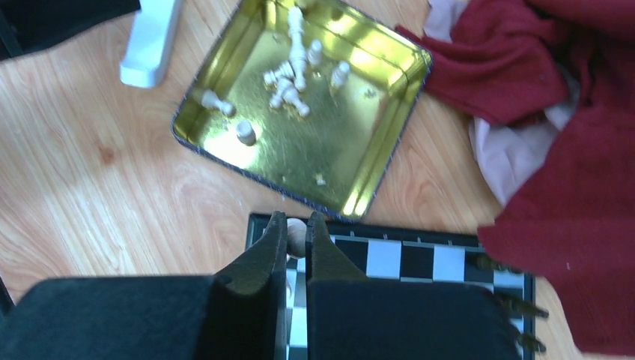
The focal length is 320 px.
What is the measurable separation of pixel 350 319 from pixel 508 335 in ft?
0.049

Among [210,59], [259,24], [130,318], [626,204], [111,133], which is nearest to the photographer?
[130,318]

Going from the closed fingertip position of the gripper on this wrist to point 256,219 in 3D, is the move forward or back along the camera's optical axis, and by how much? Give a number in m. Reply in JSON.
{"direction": "forward", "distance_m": 0.135}

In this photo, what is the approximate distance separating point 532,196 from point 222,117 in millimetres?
271

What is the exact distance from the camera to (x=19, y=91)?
283mm

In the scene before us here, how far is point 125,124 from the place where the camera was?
0.293 m

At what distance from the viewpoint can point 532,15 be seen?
26.0 centimetres

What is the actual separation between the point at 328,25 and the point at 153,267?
0.279 metres

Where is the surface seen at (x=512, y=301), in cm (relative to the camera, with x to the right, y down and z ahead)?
(18.6, 11.5, 30.0)

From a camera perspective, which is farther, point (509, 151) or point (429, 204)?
point (429, 204)

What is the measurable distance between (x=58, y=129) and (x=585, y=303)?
41.9 cm

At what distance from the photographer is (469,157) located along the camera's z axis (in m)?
0.338

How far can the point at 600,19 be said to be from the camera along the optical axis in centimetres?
21.6

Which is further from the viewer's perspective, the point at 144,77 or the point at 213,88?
the point at 213,88

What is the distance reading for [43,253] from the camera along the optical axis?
271mm

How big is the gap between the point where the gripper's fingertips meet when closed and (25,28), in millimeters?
160

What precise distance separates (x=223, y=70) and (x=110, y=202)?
0.513 ft

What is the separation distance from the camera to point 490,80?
0.277 meters

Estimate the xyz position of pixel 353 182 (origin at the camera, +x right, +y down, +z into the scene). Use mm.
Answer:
(38, 4, 313)

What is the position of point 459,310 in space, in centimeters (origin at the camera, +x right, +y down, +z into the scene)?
(1.4, 1.3, 3.1)

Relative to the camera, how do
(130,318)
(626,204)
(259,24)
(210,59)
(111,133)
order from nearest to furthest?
(130,318), (626,204), (210,59), (111,133), (259,24)

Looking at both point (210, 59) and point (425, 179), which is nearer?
point (210, 59)

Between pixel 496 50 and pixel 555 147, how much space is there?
91mm

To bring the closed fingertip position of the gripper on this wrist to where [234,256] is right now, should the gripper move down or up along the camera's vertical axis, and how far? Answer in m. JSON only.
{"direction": "down", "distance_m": 0.052}

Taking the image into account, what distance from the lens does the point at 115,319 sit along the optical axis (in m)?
0.031

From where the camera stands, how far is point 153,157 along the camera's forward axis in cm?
29.3

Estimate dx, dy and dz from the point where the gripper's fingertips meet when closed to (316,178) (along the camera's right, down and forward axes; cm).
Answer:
(0.8, -1.9, 15.9)
